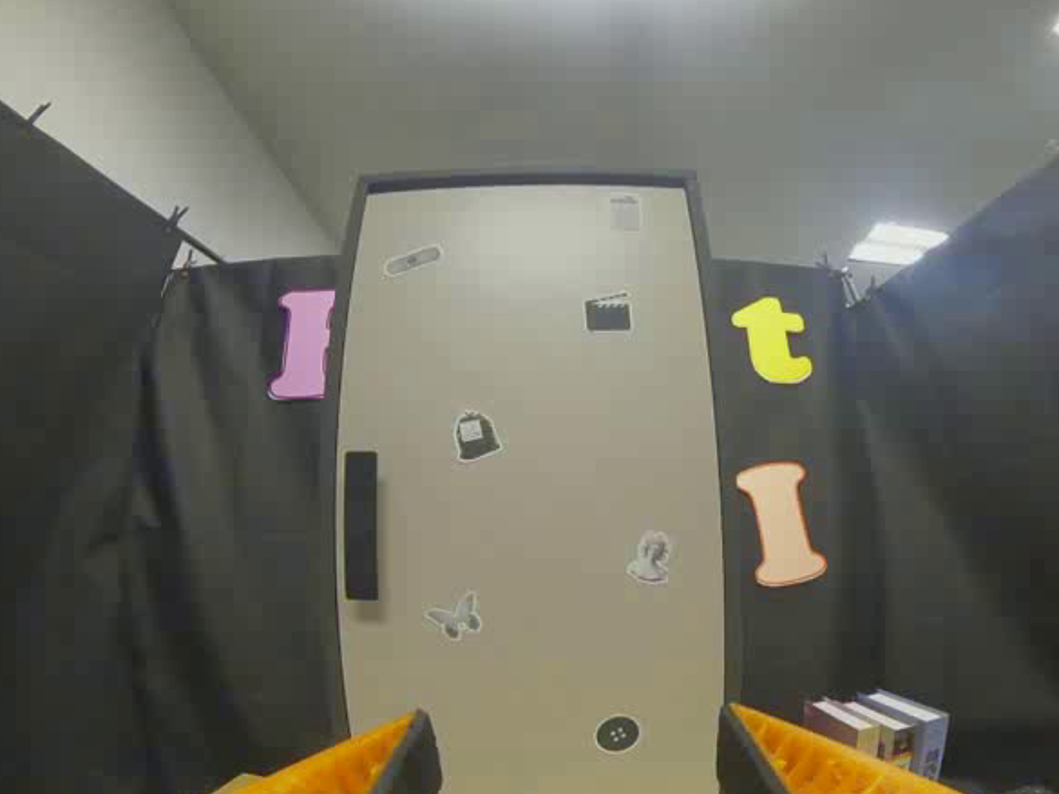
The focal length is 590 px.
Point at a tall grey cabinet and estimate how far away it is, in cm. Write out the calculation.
Location: (531, 516)
Opposite edges: (339, 540), (718, 522)
Apparent size = √((718 − 339)² + (540 − 522)²) = 379 px
Actual size ≈ 32.5 cm
Depth = focal length × actual size / apparent size = 590 × 32.5 / 379 = 50.6 cm
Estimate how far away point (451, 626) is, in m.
0.473
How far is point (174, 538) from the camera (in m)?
1.001
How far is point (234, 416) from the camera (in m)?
1.062
